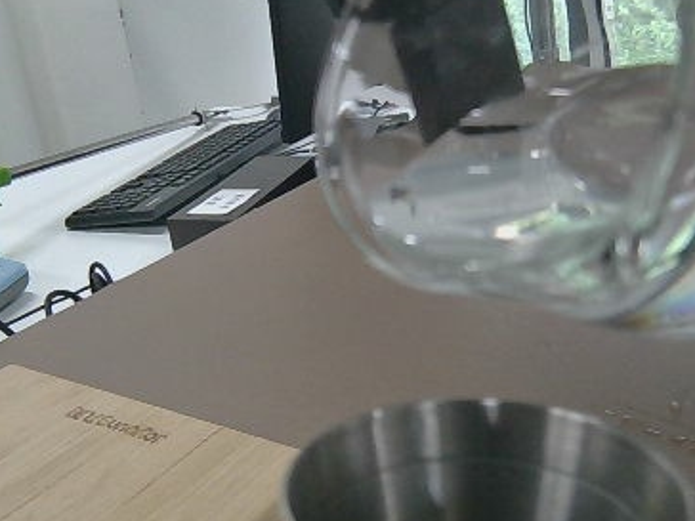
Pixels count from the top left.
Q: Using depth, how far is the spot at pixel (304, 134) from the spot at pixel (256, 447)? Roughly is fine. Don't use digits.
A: five hundred fifty-three millimetres
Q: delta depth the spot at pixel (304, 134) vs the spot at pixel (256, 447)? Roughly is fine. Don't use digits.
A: five hundred five millimetres
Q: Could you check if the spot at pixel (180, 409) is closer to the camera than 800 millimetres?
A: yes
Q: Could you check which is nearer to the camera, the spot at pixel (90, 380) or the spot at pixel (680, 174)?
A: the spot at pixel (680, 174)
